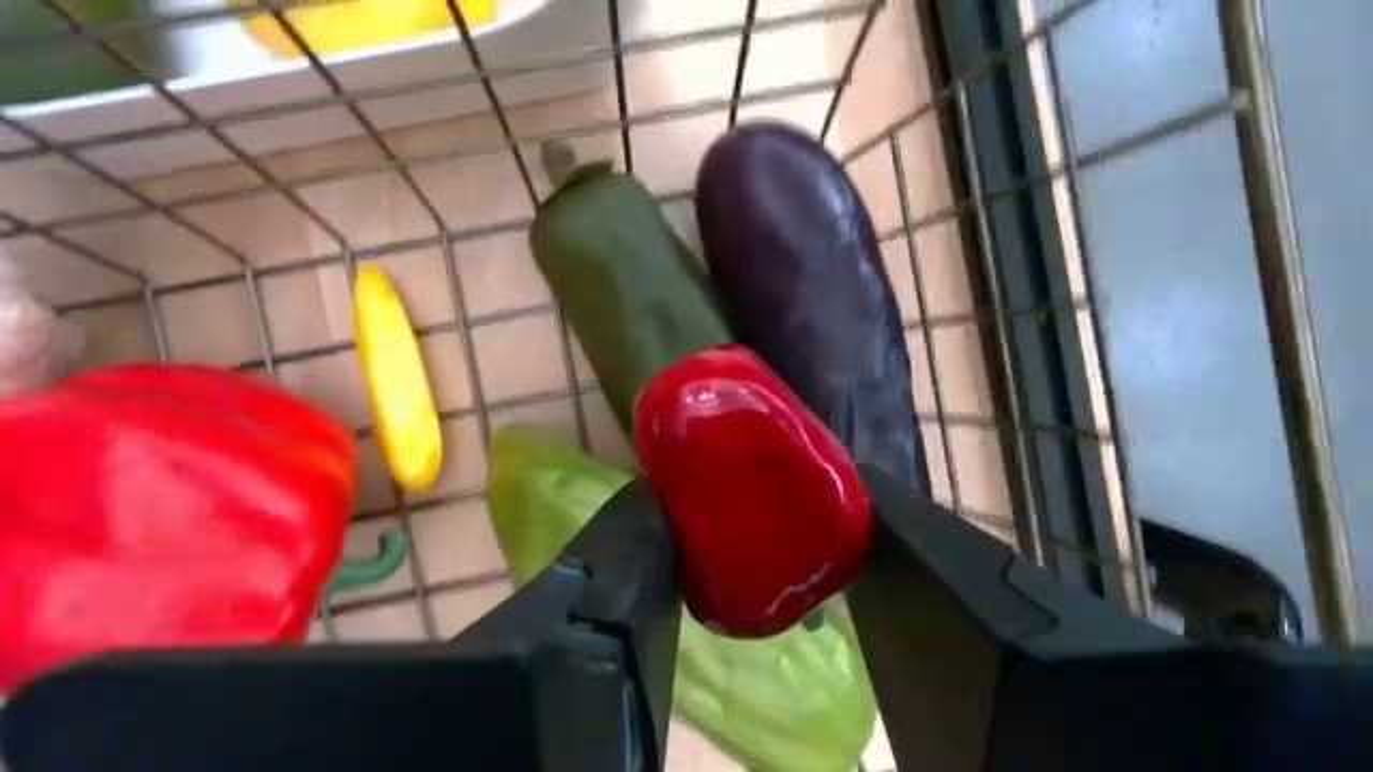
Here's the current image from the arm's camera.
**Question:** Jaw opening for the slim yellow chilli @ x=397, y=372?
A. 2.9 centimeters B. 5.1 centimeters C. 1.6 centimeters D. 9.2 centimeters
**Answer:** C. 1.6 centimeters

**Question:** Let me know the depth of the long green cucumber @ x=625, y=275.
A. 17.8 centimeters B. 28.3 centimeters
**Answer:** A. 17.8 centimeters

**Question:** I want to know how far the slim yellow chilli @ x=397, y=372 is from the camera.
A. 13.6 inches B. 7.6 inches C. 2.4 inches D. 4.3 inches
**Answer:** B. 7.6 inches

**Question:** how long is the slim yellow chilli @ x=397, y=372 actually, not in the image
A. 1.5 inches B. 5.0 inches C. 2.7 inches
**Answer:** C. 2.7 inches

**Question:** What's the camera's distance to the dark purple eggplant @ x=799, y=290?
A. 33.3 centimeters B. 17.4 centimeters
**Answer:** B. 17.4 centimeters

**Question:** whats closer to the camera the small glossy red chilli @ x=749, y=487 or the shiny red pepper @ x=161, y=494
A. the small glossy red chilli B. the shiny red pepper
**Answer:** A. the small glossy red chilli

